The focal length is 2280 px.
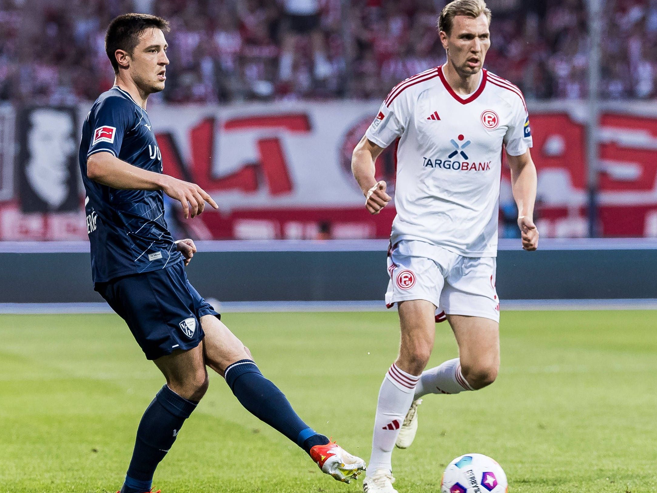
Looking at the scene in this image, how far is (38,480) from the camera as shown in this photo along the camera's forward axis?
11.3 m

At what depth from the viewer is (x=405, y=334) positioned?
10370mm

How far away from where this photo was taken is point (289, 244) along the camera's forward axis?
113ft

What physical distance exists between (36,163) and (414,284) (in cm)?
2820

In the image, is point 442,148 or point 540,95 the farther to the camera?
point 540,95

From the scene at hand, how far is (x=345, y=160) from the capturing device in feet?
128

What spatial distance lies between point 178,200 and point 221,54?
33.2 meters

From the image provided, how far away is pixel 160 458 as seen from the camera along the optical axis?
31.8ft

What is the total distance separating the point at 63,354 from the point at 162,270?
1466 centimetres

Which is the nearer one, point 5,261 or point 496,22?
point 5,261

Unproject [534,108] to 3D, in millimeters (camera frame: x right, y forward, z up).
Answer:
(3517, 38902, 2358)

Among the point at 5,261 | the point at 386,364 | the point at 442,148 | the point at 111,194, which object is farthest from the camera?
the point at 5,261

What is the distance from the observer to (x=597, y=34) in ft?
115

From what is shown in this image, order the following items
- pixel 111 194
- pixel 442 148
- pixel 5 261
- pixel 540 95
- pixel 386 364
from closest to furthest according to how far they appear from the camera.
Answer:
pixel 111 194 < pixel 442 148 < pixel 386 364 < pixel 5 261 < pixel 540 95

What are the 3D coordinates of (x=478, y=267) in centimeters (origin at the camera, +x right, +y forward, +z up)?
(72, 1088, -10)

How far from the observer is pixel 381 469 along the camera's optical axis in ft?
34.2

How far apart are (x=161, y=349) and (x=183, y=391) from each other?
0.42 meters

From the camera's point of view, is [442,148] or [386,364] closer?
[442,148]

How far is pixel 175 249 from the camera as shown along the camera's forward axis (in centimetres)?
956

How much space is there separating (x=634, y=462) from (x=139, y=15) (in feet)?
13.0

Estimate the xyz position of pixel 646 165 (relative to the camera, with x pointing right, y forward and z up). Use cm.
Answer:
(549, 3927, 139)

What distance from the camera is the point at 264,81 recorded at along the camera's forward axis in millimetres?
40127

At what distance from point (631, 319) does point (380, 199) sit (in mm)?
21230
